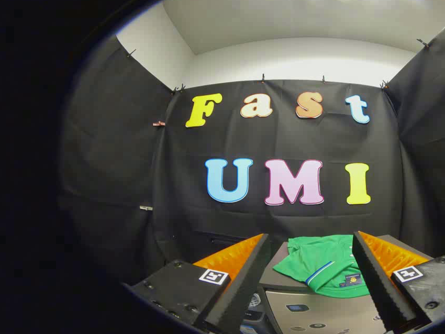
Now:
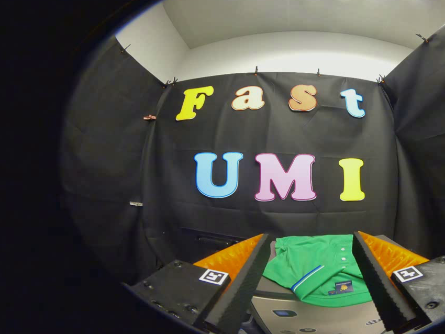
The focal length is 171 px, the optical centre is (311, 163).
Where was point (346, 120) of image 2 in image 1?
[352, 126]
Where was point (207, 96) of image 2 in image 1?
[215, 103]
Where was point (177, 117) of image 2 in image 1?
[187, 124]
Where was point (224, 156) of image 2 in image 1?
[235, 162]
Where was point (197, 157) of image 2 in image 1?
[208, 163]
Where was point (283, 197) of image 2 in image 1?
[292, 201]
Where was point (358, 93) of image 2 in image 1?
[362, 99]
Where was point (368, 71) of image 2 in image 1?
[371, 77]
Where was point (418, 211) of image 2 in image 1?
[422, 213]
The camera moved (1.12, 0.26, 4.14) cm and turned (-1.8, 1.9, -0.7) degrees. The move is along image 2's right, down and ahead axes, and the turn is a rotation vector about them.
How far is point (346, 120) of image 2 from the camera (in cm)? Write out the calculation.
Match in image 1: (352, 126)
Lens distortion: too large to triangulate
Depth by eye ≈ 111.7 cm
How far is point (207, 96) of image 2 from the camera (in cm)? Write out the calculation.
Match in image 1: (215, 103)
Lens distortion: too large to triangulate
Depth by eye ≈ 101.0 cm
